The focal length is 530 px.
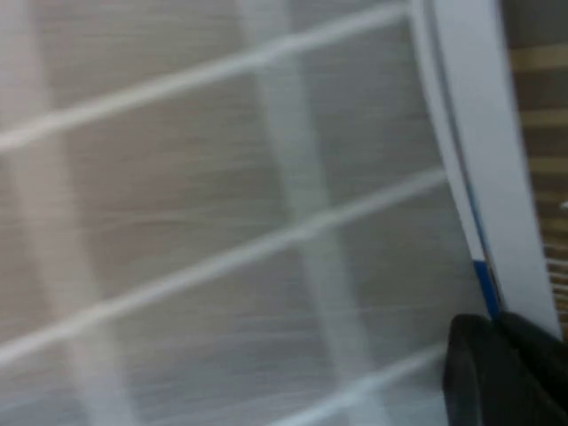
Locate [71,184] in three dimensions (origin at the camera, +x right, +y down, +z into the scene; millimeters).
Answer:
(-45, -8, 116)

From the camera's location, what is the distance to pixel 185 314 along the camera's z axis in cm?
12.0

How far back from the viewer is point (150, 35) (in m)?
0.117

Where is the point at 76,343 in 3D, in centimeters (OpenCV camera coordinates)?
(-4.4, 2.6, 11.5)

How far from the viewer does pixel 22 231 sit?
0.114 metres

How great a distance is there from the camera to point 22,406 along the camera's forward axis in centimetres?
11.4

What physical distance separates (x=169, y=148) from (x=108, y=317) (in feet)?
0.128

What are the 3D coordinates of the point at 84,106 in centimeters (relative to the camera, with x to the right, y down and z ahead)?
(-4.2, -2.4, 11.5)

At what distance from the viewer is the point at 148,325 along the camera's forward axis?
118 millimetres

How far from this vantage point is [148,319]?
0.118 m

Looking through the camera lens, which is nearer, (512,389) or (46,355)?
(512,389)

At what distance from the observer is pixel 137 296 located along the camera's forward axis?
118 mm

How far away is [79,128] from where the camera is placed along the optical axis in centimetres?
11.5

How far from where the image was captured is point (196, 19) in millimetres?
119

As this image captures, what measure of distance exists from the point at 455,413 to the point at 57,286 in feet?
0.280

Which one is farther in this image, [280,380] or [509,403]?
[280,380]

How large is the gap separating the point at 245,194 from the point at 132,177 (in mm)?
25

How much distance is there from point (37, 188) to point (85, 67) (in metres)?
0.028

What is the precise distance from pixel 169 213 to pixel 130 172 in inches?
0.48

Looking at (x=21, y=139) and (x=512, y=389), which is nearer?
(x=512, y=389)

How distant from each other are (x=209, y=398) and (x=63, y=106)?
71 millimetres
